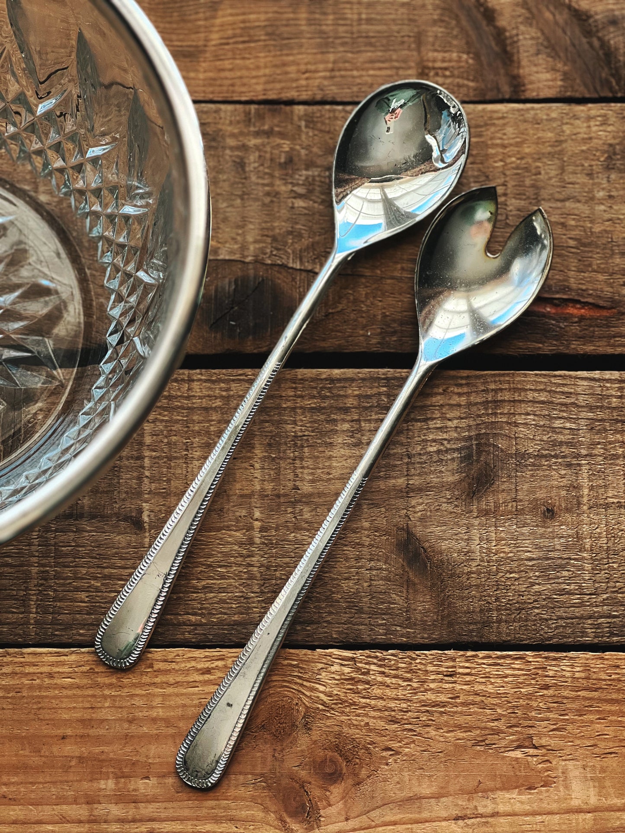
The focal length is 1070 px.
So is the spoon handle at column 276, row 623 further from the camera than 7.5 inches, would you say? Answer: yes
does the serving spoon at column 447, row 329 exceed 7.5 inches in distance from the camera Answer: yes
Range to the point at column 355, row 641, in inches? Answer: 15.5
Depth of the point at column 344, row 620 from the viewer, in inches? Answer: 15.6
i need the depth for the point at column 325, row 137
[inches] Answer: 16.8
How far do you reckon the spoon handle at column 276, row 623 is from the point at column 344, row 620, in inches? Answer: 1.1
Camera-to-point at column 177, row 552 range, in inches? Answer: 15.2
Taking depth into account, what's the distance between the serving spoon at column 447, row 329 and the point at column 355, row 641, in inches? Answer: 4.8
